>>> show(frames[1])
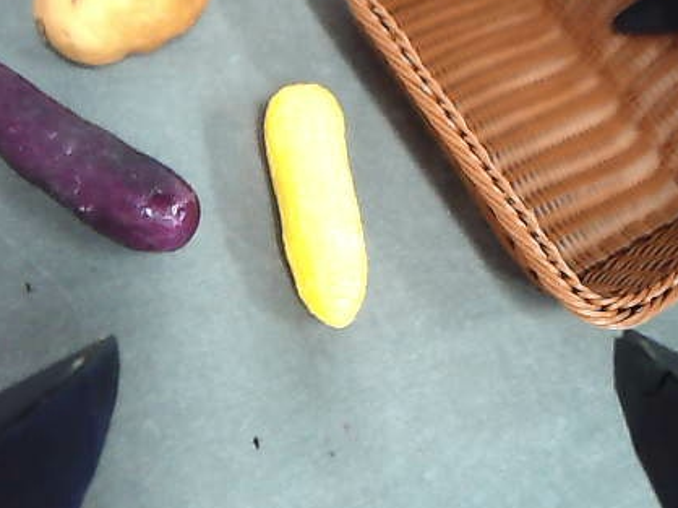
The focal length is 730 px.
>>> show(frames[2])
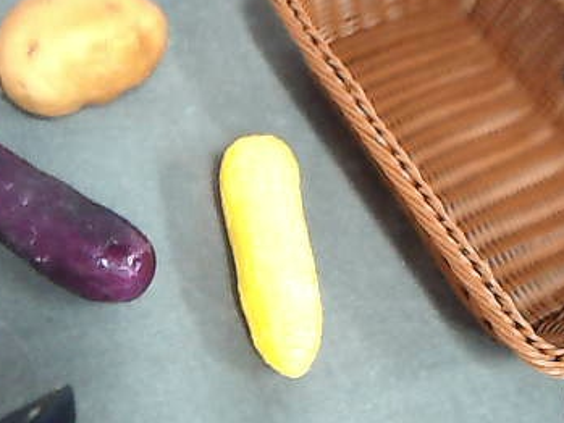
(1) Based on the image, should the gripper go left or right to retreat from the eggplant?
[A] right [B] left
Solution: [A]
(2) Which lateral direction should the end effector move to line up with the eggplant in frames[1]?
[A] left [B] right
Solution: [A]
